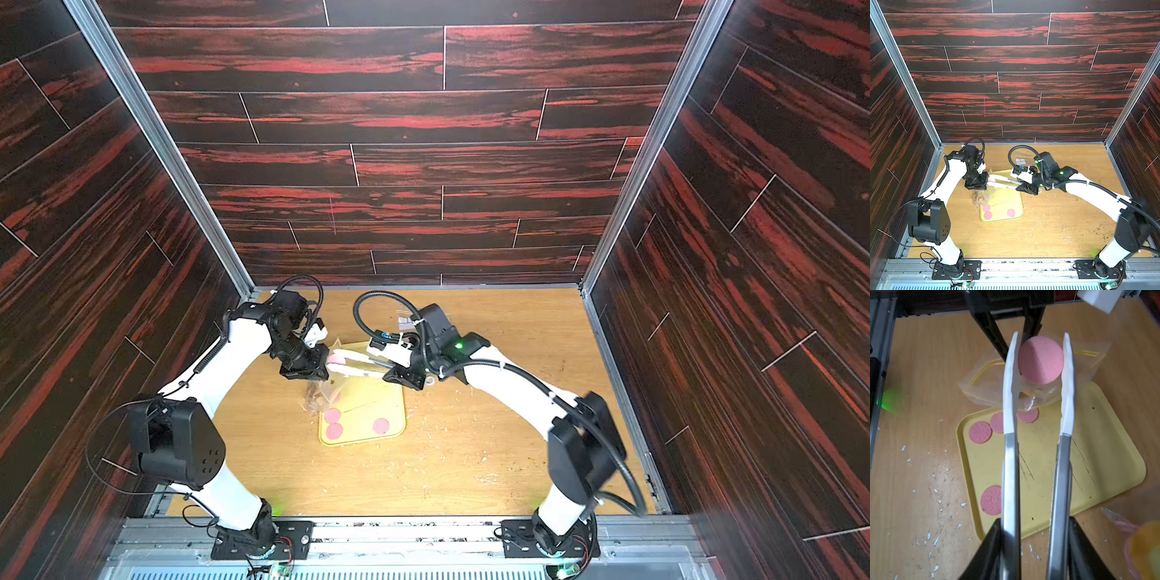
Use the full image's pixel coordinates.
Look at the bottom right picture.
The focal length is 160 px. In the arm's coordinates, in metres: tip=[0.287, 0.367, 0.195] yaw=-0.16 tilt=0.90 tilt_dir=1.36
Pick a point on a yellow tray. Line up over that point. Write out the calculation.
Yellow tray: pixel (1097, 453)
Spot straight below the gripper: (1024, 519)
Error right in the picture ≈ 0.136 m
Error up in the picture ≈ 0.107 m
Picture right, in the arm's axes = (cos(yaw), sin(yaw)) = (cos(-0.16), sin(-0.16)) = (0.987, -0.159)
Picture up, in the arm's axes = (-sin(yaw), cos(yaw)) = (0.159, 0.987)
Move = error right × picture right + error up × picture up = 0.136 × (0.987, -0.159) + 0.107 × (0.159, 0.987) = (0.151, 0.084) m
Target = tip + move = (0.287, 0.367) + (0.151, 0.084) = (0.438, 0.451) m
Distance to move = √(0.151² + 0.084²) = 0.173 m
Lined up to begin with (within 0.02 m)? 0.173 ≥ 0.02, so no
